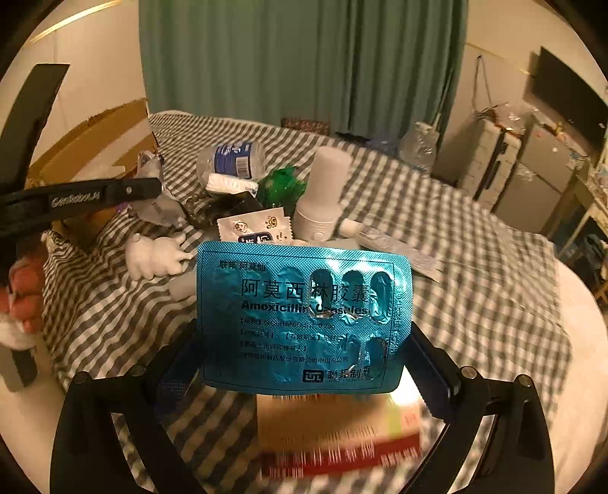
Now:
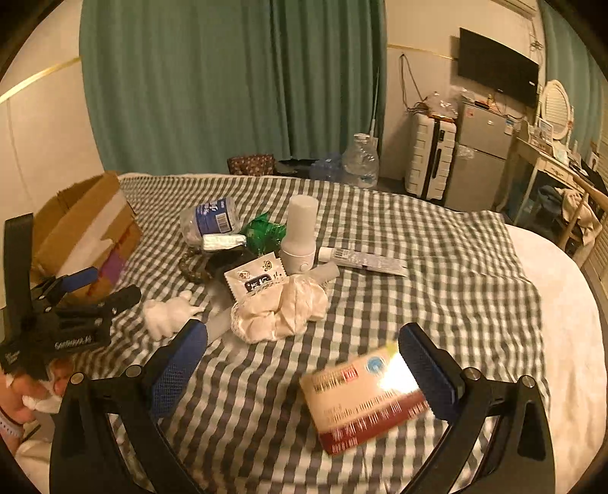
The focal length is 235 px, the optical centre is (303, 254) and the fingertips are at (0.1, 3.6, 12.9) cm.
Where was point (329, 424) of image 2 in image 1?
[276, 444]
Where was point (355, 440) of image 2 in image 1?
[301, 471]
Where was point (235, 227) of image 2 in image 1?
[257, 177]
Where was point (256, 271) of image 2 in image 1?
[255, 226]
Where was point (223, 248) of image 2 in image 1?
[228, 192]
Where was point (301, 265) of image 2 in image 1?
[314, 233]
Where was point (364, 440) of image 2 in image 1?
[313, 475]
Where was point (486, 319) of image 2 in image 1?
[511, 363]
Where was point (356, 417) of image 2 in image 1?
[313, 445]
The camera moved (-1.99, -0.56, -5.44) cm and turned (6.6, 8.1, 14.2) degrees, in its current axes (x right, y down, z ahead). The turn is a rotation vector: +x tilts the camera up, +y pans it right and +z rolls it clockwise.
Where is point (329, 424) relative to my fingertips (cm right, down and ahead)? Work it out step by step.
In image 1: (276, 444)
Lens distortion: too large to triangulate
Depth ≈ 14.1 cm
Right of the camera ≈ 1.9 cm
Down from the camera ≈ 12.7 cm
Offset = (right, down, depth) - fingertips = (1.9, 12.7, 14.1) - (0.1, 3.6, 12.9) = (1.8, 9.1, 1.2) cm
Would closing now pinch that exact spot? no
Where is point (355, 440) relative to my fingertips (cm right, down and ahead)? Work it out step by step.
In image 1: (301, 471)
Lens distortion: too large to triangulate
Depth ≈ 13.2 cm
Right of the camera ≈ 3.9 cm
Down from the camera ≈ 13.9 cm
Offset = (right, down, depth) - fingertips = (3.9, 13.9, 13.2) - (0.1, 3.6, 12.9) = (3.8, 10.3, 0.3) cm
Would closing now pinch that exact spot? no
